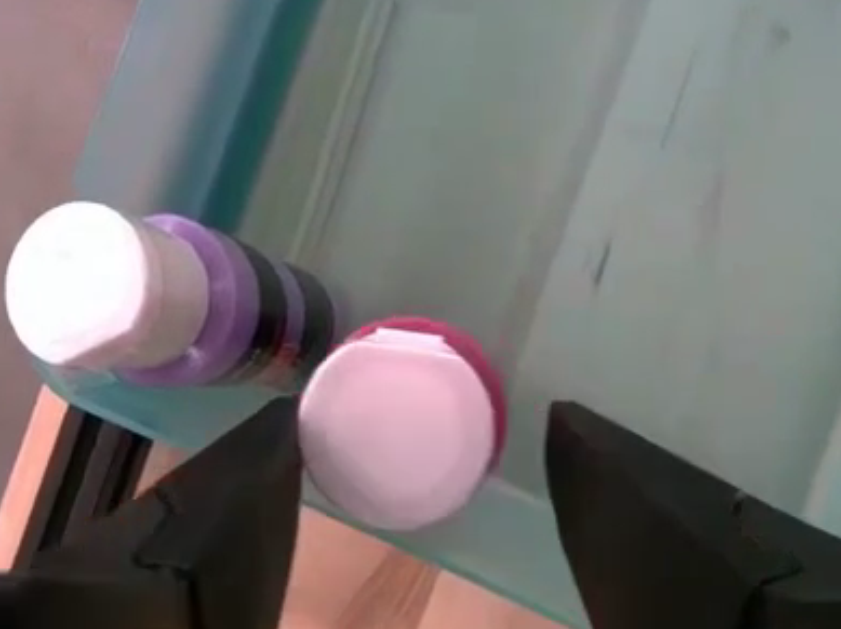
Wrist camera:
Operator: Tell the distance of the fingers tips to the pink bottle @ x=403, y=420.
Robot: ~0.022 meters.
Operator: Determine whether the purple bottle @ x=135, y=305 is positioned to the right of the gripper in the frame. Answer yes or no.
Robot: No.
